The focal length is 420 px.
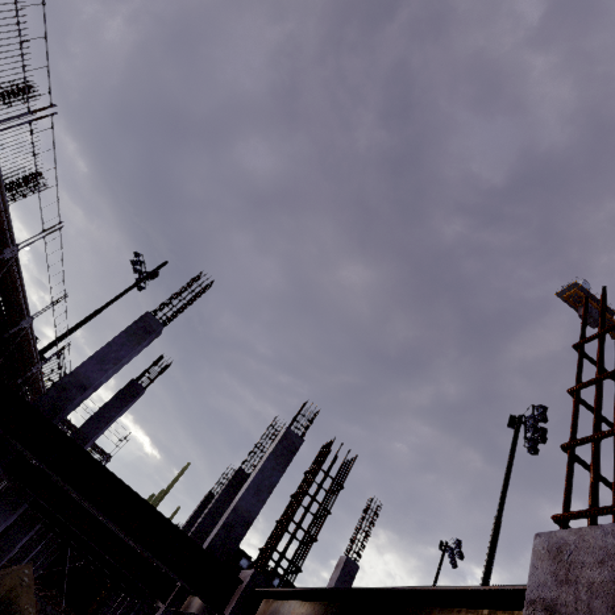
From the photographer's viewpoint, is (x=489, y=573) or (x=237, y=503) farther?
(x=489, y=573)

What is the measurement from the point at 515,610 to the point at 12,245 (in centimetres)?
1327

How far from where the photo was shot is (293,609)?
439 cm

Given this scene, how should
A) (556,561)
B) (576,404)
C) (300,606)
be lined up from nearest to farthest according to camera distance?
(556,561)
(576,404)
(300,606)

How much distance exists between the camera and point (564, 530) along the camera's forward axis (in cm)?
182

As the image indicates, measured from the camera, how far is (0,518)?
1267 centimetres

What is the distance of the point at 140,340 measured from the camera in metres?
11.4

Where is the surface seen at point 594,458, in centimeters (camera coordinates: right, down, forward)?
(138, 72, 201)

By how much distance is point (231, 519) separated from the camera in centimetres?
1019

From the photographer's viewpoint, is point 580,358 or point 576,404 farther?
point 580,358

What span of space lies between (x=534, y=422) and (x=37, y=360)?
22261 millimetres

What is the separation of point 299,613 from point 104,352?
8.57 m

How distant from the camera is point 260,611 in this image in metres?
5.12

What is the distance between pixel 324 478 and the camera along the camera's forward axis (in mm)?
6815

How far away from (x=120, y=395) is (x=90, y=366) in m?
5.17

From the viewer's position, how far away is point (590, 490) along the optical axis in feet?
6.28

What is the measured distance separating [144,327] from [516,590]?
36.2ft

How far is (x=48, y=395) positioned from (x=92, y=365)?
43.2 inches

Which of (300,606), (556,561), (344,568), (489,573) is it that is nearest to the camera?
(556,561)

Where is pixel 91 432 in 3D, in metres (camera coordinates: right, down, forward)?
(-7.03, 4.02, 14.50)

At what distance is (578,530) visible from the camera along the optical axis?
1756 mm

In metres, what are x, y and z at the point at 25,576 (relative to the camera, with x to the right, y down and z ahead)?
(-6.14, 5.83, 9.98)

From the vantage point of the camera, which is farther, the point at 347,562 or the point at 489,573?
the point at 489,573
